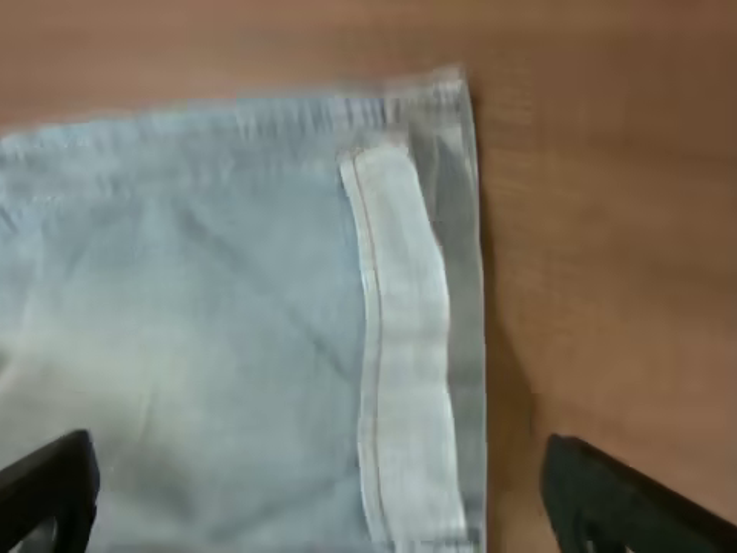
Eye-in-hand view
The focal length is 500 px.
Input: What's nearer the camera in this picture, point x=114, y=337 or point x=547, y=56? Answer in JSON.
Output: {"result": "point x=547, y=56"}
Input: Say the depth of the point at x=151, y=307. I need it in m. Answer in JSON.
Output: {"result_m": 0.261}
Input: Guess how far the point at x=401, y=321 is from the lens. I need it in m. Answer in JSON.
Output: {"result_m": 0.217}
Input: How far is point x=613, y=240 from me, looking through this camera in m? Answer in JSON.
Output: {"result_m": 0.196}
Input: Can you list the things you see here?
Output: Light blue fabric with a paler strip, a brown wooden surface, and two dark gripper tips.
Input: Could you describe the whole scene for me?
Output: A faded blue cloth that looks like denim lies on a brown, wood-grained surface, with a paler stitched strip running along its right side. Two dark gripper tips poke in at the lower left and lower right. The picture is somewhat blurry, and the right side of the surface is bare.
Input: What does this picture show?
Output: It shows a piece of light blue, denim-like fabric lying on a brown wooden surface, with dark gripper tips at the lower edges.
